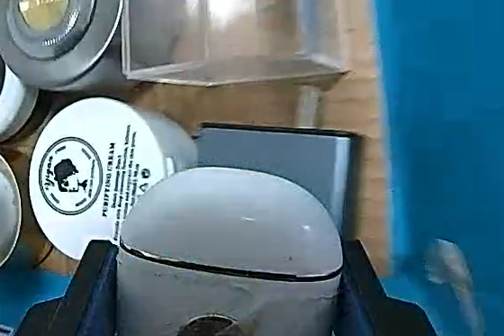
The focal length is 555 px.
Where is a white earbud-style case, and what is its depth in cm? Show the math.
Position in the image: (229, 291)
Opposite edges: (117, 286), (335, 307)
Apparent size = sqrt((335 - 117)^2 + (307 - 286)^2) = 219 px
Real size: about 4.3 cm
Depth = focal length * real size / apparent size = 555 * 4.3 / 219 = 10.9 cm
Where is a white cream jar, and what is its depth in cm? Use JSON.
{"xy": [92, 175], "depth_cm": 23.4}
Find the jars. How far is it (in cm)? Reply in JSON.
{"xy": [61, 4], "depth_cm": 22.6}
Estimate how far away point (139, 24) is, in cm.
22.8
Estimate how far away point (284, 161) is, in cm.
21.5
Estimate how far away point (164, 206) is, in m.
0.105
